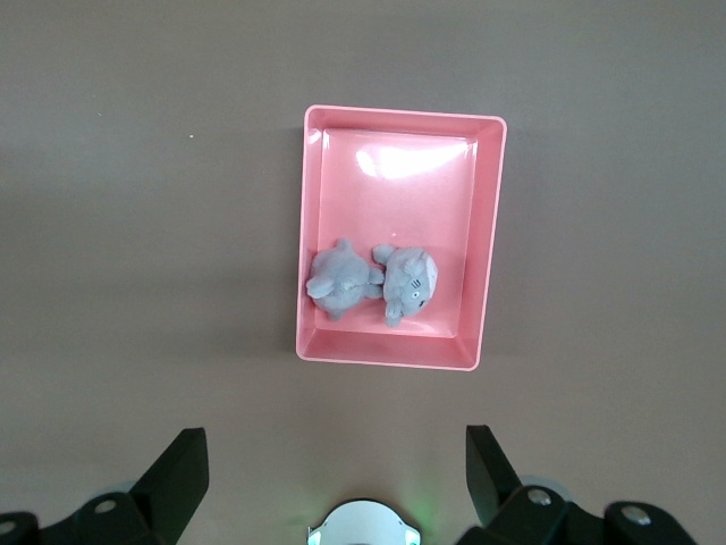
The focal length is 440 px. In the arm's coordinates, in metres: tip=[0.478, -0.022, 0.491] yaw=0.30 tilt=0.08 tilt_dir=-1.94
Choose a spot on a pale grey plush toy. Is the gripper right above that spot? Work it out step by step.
Pale grey plush toy: at (342, 281)
Spot straight below the gripper: (370, 255)
Gap right in the image ≈ -0.037 m
Gap up in the image ≈ -0.023 m
Image right, in the arm's axes = (cos(yaw), sin(yaw)) = (cos(0.30), sin(0.30)) = (0.955, 0.296)
Image up, in the arm's axes = (-sin(yaw), cos(yaw)) = (-0.296, 0.955)
Move = gap right · image right + gap up · image up = -0.037 · (0.955, 0.296) + (-0.023) · (-0.296, 0.955) = (-0.029, -0.033) m
Goal = tip + move = (0.478, -0.022) + (-0.029, -0.033) = (0.449, -0.055) m
Distance to move = √((-0.029)² + (-0.033)²) = 0.044 m
Lined up (within 0.02 m)? 0.044 ≥ 0.02, so no
